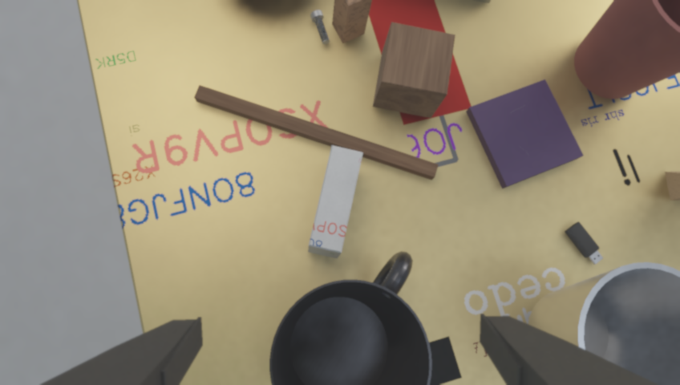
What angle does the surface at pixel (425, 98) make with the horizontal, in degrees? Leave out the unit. 90
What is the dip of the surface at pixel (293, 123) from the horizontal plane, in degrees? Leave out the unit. 0
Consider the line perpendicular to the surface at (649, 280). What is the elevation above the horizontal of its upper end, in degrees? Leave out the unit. 8
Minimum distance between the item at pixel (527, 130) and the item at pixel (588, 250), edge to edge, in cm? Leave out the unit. 4.1
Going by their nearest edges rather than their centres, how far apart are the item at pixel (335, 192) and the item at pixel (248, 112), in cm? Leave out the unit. 0.9
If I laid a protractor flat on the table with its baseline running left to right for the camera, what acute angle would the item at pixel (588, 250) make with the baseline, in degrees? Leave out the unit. 55
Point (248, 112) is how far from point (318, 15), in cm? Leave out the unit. 9.0
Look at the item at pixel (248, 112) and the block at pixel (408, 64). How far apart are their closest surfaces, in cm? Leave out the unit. 2.9
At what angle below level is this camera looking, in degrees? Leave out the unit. 77
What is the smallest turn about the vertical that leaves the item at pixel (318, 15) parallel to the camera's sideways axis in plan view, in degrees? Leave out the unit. 72
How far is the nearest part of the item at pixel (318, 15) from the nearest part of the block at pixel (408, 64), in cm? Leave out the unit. 3.9
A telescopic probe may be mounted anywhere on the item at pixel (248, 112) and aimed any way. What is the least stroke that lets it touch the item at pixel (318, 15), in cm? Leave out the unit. 6.1
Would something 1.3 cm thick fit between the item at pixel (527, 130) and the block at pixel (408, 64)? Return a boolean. True
